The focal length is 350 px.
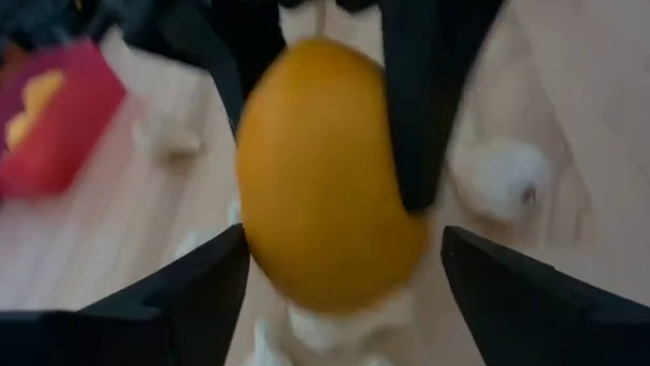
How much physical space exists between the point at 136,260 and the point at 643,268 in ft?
1.102

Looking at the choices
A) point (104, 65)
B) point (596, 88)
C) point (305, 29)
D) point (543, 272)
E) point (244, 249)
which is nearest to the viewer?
point (543, 272)

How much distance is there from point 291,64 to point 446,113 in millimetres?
43

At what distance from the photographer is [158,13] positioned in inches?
5.00

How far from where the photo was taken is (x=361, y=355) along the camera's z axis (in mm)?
194

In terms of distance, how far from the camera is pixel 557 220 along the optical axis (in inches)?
7.80

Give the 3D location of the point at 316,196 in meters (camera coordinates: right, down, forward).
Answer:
(-0.002, 0.003, 0.087)

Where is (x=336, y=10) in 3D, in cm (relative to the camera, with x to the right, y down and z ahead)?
(1.2, -19.1, 38.2)

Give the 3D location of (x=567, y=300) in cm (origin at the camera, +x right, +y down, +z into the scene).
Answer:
(4.4, 2.1, 6.3)

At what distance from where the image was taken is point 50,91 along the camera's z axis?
376mm

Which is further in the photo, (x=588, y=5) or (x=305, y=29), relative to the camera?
(x=305, y=29)

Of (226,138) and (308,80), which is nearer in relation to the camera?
(308,80)

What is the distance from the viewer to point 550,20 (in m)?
0.276

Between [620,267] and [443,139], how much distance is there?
0.159 metres

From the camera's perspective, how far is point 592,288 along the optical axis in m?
0.069

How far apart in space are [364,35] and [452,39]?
283 mm

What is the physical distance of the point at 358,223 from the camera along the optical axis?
3.56 inches

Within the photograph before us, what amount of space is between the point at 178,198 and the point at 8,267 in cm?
19.4

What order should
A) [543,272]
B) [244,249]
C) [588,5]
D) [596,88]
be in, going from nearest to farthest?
1. [543,272]
2. [244,249]
3. [596,88]
4. [588,5]

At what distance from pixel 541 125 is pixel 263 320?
22.5 centimetres

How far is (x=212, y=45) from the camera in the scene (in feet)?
0.435

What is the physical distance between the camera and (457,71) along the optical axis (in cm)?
8.5

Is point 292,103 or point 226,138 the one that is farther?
point 226,138
